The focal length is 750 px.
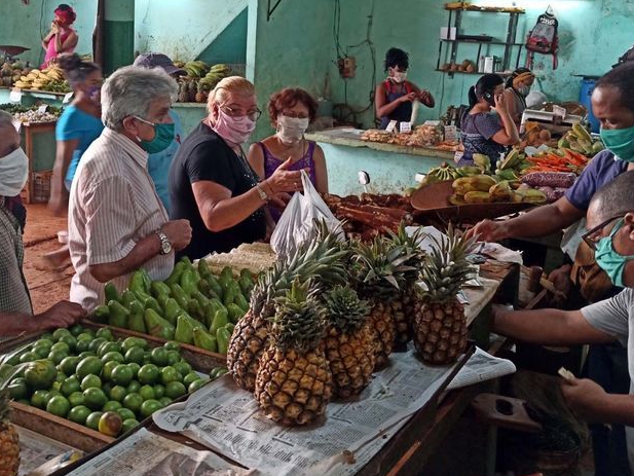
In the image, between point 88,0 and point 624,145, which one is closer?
point 624,145

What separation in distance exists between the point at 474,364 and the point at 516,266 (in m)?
1.29

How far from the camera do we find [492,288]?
349cm

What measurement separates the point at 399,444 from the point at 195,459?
59 cm

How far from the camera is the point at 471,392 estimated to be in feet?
9.45

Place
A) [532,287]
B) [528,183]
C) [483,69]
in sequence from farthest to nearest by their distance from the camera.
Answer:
1. [483,69]
2. [528,183]
3. [532,287]

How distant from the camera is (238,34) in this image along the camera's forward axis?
12.0 m

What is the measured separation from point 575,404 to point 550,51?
9815 millimetres

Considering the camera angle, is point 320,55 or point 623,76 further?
point 320,55

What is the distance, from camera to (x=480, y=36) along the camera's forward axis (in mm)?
11819

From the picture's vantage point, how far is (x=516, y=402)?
3.21 m

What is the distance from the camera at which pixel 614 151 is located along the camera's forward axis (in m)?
3.71

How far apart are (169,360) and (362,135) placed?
7.50 m

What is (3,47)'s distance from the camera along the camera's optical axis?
39.7 ft

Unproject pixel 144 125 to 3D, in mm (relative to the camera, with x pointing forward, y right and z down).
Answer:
(3507, -810, -526)

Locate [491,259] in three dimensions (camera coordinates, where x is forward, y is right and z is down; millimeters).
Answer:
(4044, 941, 116)

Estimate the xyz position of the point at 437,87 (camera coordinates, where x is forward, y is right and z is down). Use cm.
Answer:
(1246, 200, -250)

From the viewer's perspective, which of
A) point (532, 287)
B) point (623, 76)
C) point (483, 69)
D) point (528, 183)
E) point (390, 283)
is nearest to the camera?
point (390, 283)

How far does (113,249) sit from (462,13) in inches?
393

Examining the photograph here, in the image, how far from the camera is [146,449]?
78.8 inches

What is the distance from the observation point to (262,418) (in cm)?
215

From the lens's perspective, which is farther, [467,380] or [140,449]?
[467,380]

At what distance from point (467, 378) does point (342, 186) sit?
720 cm
